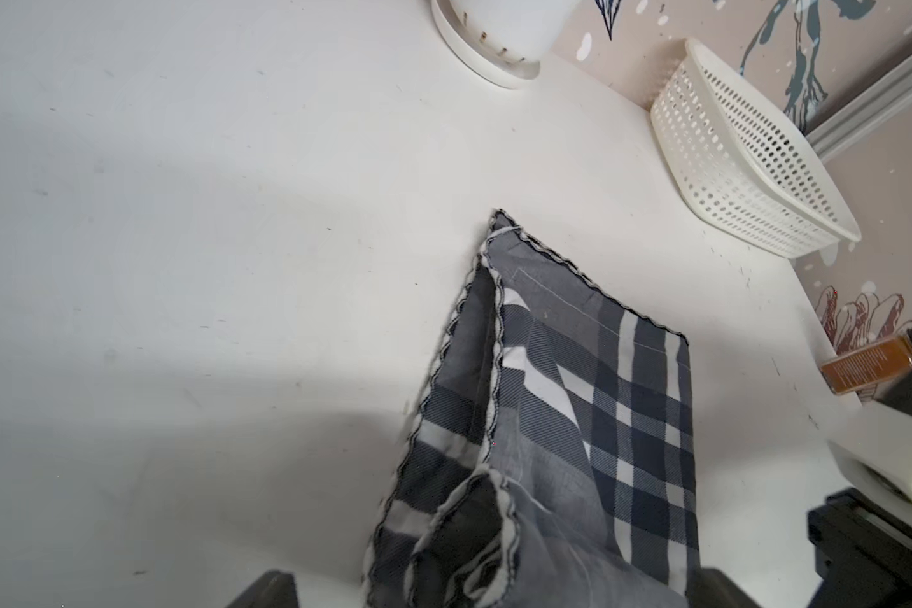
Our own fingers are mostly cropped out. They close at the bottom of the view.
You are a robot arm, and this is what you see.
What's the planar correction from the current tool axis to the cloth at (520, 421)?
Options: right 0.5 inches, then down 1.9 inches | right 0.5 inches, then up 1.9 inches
right 0.5 inches, then down 1.9 inches
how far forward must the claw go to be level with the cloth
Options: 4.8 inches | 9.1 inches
4.8 inches
